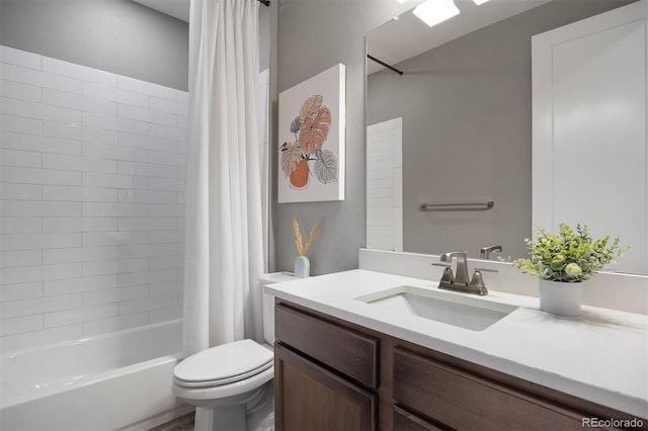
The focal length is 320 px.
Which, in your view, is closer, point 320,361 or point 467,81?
point 320,361

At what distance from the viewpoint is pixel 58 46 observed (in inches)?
82.5

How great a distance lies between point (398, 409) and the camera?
78 centimetres

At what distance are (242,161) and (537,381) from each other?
1.73 metres

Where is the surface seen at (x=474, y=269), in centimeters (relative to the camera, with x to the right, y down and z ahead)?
(55, 20, 116)

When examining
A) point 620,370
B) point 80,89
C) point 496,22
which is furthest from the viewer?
point 80,89

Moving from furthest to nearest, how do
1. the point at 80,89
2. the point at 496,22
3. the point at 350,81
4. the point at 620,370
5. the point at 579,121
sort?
1. the point at 80,89
2. the point at 350,81
3. the point at 496,22
4. the point at 579,121
5. the point at 620,370

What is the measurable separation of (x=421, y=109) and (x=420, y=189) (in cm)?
35

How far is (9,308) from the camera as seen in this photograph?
1903 mm

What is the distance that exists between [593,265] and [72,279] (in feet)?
8.94

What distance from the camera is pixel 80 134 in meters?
2.16

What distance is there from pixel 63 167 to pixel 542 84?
2659mm

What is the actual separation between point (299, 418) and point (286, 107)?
1.72m

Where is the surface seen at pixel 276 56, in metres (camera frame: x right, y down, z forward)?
(-0.33, -1.12, 2.22)

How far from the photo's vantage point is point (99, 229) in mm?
2217

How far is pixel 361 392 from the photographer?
86 cm

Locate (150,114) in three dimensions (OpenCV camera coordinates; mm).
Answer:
(-1353, -785, 2459)

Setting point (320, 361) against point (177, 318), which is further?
point (177, 318)

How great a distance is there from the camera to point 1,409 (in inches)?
51.3

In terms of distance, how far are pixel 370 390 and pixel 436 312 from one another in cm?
40

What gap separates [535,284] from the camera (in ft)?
3.41

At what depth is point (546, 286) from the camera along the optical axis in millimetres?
859

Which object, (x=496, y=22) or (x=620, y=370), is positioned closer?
(x=620, y=370)
